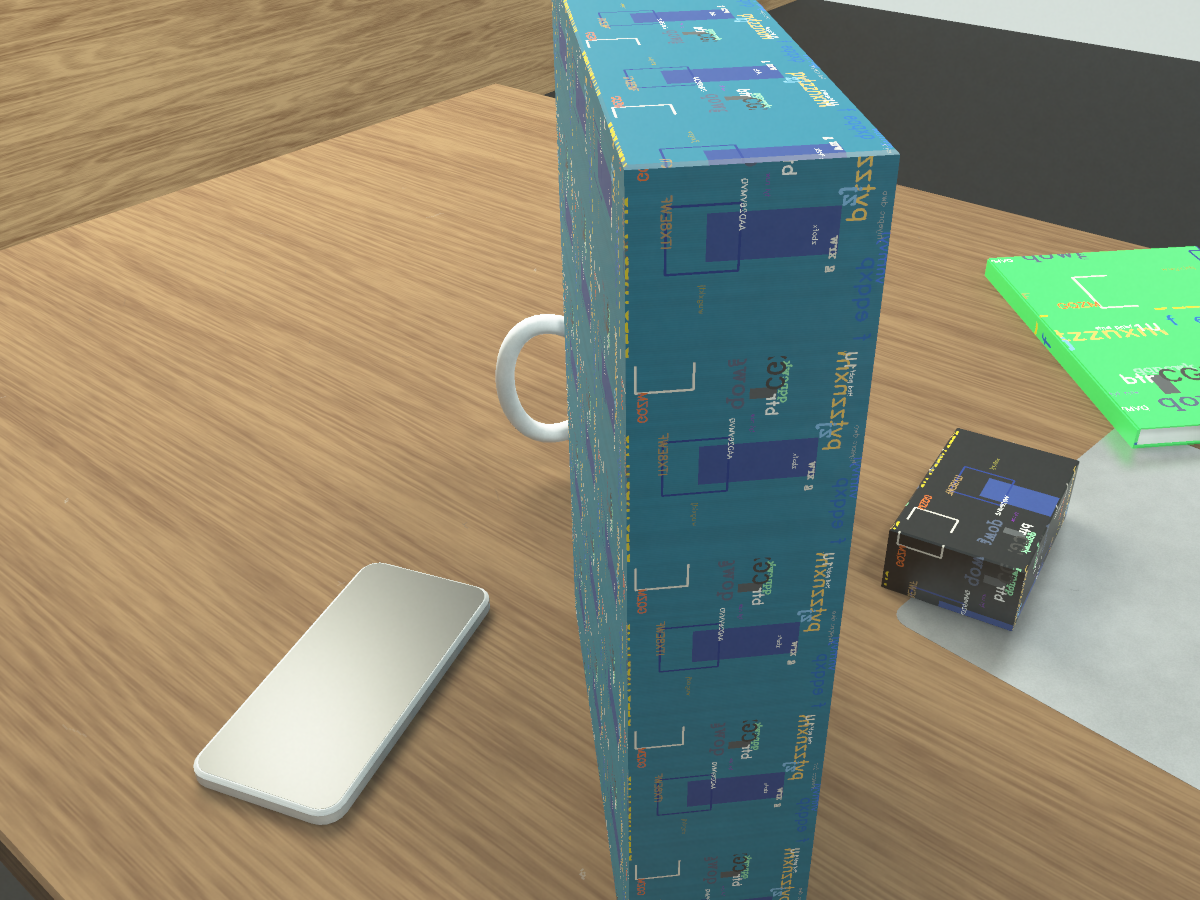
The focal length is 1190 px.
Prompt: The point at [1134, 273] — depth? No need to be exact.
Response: It's 81 centimetres away.

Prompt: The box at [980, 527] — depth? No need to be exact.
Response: It's 54 centimetres away.

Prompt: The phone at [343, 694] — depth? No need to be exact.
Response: It's 50 centimetres away.

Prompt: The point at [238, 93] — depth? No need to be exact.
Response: It's 333 centimetres away.

